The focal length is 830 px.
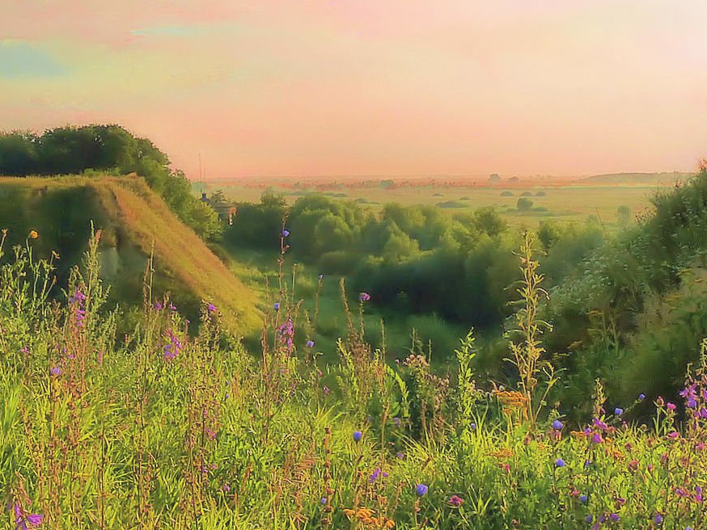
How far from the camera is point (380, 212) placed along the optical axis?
76315 millimetres

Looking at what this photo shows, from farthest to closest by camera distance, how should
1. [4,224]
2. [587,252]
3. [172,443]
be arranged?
[4,224]
[587,252]
[172,443]

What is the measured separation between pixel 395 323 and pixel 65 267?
21.0 m

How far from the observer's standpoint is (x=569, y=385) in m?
11.2

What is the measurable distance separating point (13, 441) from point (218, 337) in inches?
112

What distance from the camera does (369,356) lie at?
6622mm

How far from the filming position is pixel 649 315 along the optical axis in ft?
41.7

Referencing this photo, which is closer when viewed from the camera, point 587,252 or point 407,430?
point 407,430

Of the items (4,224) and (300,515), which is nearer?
(300,515)

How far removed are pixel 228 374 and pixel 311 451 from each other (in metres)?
2.12

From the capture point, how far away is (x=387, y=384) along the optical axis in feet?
20.6

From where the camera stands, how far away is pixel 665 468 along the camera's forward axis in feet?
12.7

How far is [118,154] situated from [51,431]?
187 ft

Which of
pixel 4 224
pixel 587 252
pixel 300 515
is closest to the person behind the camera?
pixel 300 515

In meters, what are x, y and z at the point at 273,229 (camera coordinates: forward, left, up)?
(64.81, 6.36, 2.73)

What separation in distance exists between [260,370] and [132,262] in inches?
1086

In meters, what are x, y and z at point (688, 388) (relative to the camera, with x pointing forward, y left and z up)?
(4.81, -1.83, -0.70)

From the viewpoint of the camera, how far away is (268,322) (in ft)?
19.2

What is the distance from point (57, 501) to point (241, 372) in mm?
3355

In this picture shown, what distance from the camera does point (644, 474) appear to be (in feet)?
14.0

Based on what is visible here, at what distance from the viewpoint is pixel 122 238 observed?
32486 mm

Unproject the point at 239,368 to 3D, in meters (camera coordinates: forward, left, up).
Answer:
(6.08, 0.85, -0.77)

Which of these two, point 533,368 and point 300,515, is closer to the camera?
point 300,515
